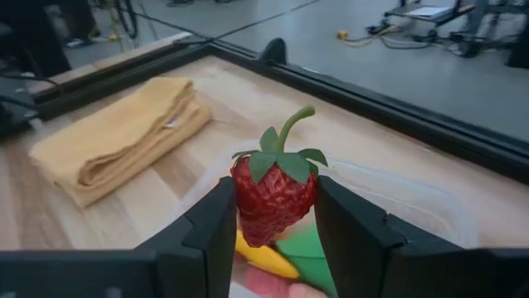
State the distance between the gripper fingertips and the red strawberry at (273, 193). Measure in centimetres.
Close to 1.2 cm.
